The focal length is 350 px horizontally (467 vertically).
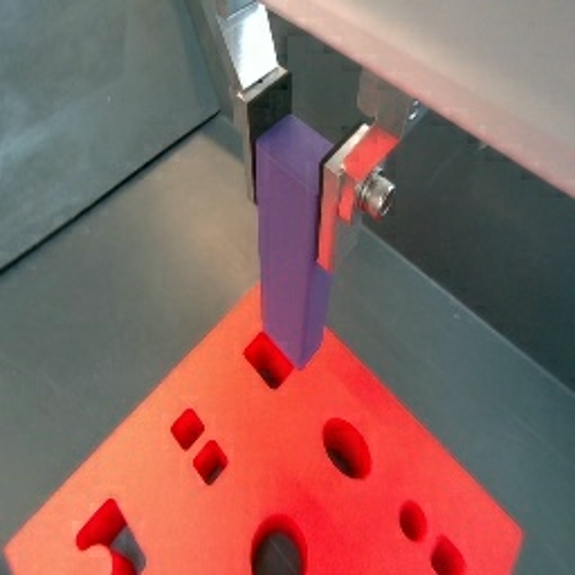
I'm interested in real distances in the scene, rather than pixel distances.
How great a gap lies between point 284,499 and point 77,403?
0.19m

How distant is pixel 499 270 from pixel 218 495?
0.943ft

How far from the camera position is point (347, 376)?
266mm

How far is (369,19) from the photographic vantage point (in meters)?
0.07

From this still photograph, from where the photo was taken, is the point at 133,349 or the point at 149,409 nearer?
the point at 149,409

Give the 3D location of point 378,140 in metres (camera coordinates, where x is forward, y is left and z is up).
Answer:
(0.107, -0.030, 0.034)

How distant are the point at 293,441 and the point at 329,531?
0.05 metres

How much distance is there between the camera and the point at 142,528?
0.696 feet

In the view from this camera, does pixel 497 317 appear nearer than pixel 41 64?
Yes

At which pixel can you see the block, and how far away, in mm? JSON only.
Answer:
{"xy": [225, 495], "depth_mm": 223}

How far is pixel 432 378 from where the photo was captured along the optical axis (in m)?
0.32

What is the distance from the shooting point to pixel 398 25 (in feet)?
0.22

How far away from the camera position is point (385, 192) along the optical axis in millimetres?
106

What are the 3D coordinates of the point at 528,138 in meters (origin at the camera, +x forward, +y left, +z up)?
(0.061, -0.043, 0.020)

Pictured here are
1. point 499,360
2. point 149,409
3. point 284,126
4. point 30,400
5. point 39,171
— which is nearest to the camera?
point 284,126

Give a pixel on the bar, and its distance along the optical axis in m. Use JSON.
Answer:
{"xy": [293, 248], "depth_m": 0.144}

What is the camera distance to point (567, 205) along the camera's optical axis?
0.27m

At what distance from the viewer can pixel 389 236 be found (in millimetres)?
391

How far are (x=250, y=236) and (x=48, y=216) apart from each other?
0.22m
